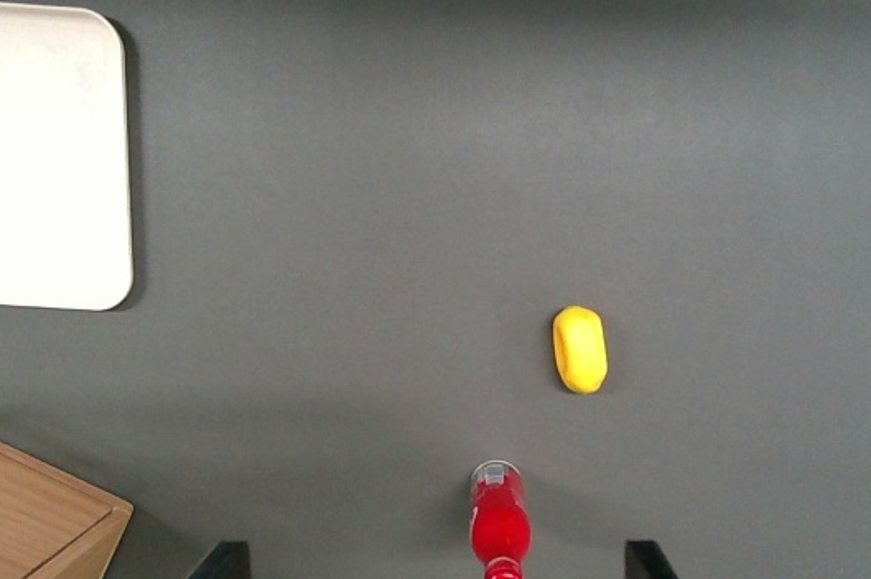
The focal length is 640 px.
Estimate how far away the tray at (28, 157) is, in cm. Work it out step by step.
Real span ≈ 27.1 cm
Edges: (34, 5), (34, 306)
Span in pixels = 306 - 5 = 301 px
Depth = focal length * real span / span in pixels = 640 * 27.1 / 301 = 57.6 cm
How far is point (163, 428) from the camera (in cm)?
63.3
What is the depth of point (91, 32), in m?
0.56
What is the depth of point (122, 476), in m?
0.64
